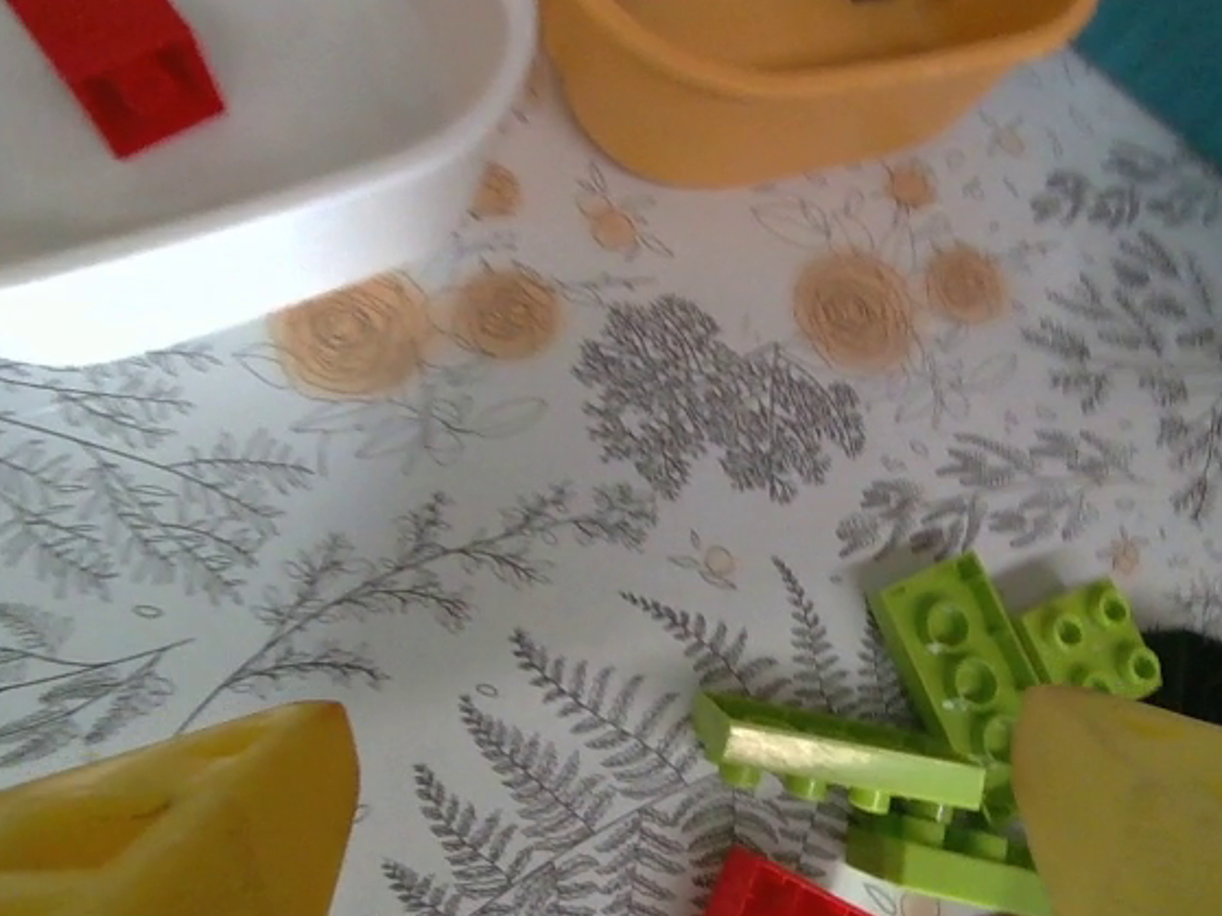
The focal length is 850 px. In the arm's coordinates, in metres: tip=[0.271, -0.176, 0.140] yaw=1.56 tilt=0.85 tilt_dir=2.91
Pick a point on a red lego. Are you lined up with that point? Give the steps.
Red lego: pixel (764, 906)
Spot straight below the gripper: (559, 750)
Offset right in the picture ≈ 0.043 m
Offset up in the picture ≈ -0.033 m
Picture right, in the arm's axes = (cos(yaw), sin(yaw)) = (cos(1.56), sin(1.56)) = (0.011, 1.000)
Picture up, in the arm's axes = (-sin(yaw), cos(yaw)) = (-1.000, 0.011)
Move = offset right * picture right + offset up * picture up = 0.043 * (0.011, 1.000) + (-0.033) * (-1.000, 0.011) = (0.033, 0.043) m
Goal = tip + move = (0.271, -0.176) + (0.033, 0.043) = (0.304, -0.133) m
Distance to move = sqrt(0.033^2 + 0.043^2) = 0.054 m
Lined up (within 0.02 m)? 0.054 >= 0.02, so no
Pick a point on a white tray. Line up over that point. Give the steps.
White tray: pixel (361, 25)
Spot straight below the gripper: (559, 750)
Offset right in the picture ≈ -0.069 m
Offset up in the picture ≈ 0.202 m
Picture right, in the arm's axes = (cos(yaw), sin(yaw)) = (cos(1.56), sin(1.56)) = (0.011, 1.000)
Picture up, in the arm's axes = (-sin(yaw), cos(yaw)) = (-1.000, 0.011)
Move = offset right * picture right + offset up * picture up = -0.069 * (0.011, 1.000) + 0.202 * (-1.000, 0.011) = (-0.203, -0.067) m
Goal = tip + move = (0.271, -0.176) + (-0.203, -0.067) = (0.068, -0.243) m
Distance to move = sqrt((-0.203)^2 + (-0.067)^2) = 0.214 m
Lined up before the move (within 0.02 m)? 0.214 >= 0.02, so no
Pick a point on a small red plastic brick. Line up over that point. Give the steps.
Small red plastic brick: pixel (95, 9)
Spot straight below the gripper: (559, 750)
Offset right in the picture ≈ -0.123 m
Offset up in the picture ≈ 0.166 m
Picture right, in the arm's axes = (cos(yaw), sin(yaw)) = (cos(1.56), sin(1.56)) = (0.011, 1.000)
Picture up, in the arm's axes = (-sin(yaw), cos(yaw)) = (-1.000, 0.011)
Move = offset right * picture right + offset up * picture up = -0.123 * (0.011, 1.000) + 0.166 * (-1.000, 0.011) = (-0.167, -0.121) m
Goal = tip + move = (0.271, -0.176) + (-0.167, -0.121) = (0.104, -0.297) m
Distance to move = sqrt((-0.167)^2 + (-0.121)^2) = 0.206 m
Lined up before the move (within 0.02 m)? 0.206 >= 0.02, so no
